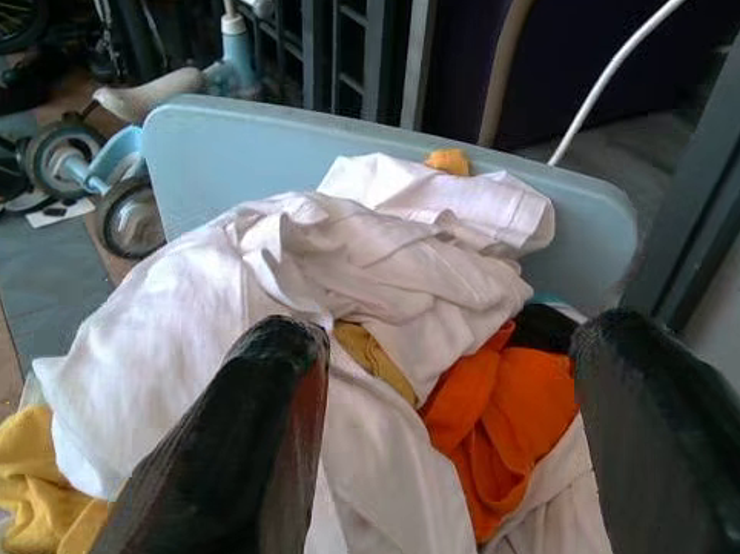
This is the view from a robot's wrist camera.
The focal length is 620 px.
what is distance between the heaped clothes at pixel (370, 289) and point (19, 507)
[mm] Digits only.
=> 173
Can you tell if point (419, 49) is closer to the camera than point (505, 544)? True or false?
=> False.
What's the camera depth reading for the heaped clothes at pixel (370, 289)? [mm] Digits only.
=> 292
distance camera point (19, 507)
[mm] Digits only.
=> 262
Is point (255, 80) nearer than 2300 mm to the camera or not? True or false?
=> True.
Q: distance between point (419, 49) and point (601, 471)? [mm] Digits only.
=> 1286
